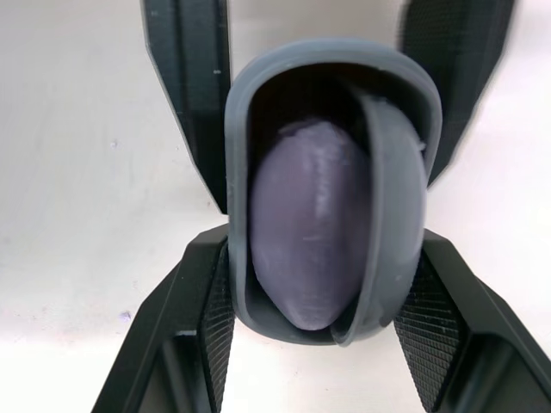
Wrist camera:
- What's the straight distance from the purple soap bar at x=313, y=223 over to the spot at x=461, y=275?
a. 54 mm
b. 32 mm
- b. 32 mm
- Find the distance between the spot at x=431, y=371 and the camera.
a. 15 mm
b. 142 mm
c. 31 mm
d. 66 mm
- d. 66 mm
- Depth of the purple soap bar at x=313, y=223 from the viewer?
a. 58 mm
b. 27 mm
- a. 58 mm
- is the camera less than 100 mm away from the spot at x=173, y=64
a. Yes
b. No
- a. Yes
- What is the depth value of the spot at x=187, y=102?
a. 65 mm
b. 99 mm
c. 152 mm
d. 42 mm
- a. 65 mm
